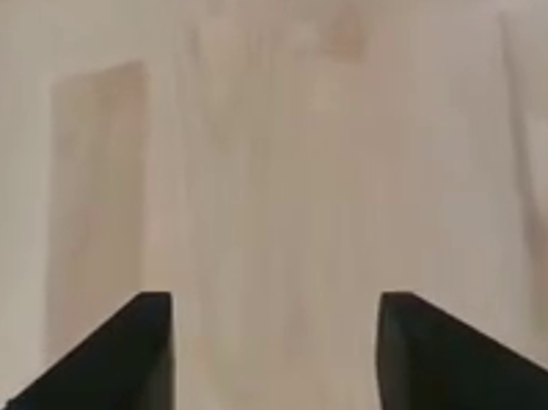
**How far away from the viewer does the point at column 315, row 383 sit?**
The z-distance from the camera to the point at column 315, row 383 is 298 millimeters.

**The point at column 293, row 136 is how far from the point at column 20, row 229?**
The point at column 20, row 229 and the point at column 293, row 136 are 130 millimeters apart.

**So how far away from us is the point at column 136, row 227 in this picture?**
The camera sees the point at column 136, row 227 at a depth of 344 millimeters.

